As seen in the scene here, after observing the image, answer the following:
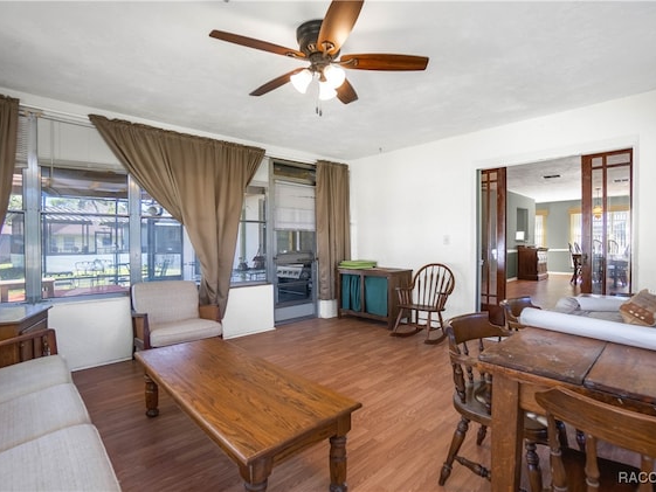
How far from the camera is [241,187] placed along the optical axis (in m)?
4.20

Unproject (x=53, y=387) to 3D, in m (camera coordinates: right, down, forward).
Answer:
(-1.43, 0.74, 1.74)

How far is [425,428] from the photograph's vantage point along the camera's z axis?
7.02ft

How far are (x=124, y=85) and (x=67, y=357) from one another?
8.26 ft

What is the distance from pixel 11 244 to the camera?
9.79ft

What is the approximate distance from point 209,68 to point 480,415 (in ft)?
9.48

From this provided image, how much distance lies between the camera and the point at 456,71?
104 inches

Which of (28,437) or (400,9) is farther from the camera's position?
(400,9)

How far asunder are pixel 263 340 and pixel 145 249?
1699 millimetres

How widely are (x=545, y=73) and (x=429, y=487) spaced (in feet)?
10.0

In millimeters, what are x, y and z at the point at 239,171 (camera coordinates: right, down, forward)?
(-1122, -944, 4205)

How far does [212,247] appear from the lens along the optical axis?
391 centimetres

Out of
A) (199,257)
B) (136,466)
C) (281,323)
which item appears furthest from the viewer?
(281,323)

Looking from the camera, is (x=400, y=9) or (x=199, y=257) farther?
(x=199, y=257)

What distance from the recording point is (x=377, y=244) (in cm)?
535

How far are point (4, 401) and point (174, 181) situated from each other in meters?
2.54

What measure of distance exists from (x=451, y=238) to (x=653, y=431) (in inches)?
152

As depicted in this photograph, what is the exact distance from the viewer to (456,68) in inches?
102

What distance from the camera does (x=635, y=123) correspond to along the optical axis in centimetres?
310

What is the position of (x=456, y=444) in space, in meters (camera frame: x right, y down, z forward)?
(0.63, 0.98, 1.63)

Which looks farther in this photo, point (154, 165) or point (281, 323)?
point (281, 323)

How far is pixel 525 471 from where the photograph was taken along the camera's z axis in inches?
67.6

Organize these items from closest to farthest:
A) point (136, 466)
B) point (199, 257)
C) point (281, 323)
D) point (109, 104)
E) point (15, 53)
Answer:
1. point (136, 466)
2. point (15, 53)
3. point (109, 104)
4. point (199, 257)
5. point (281, 323)
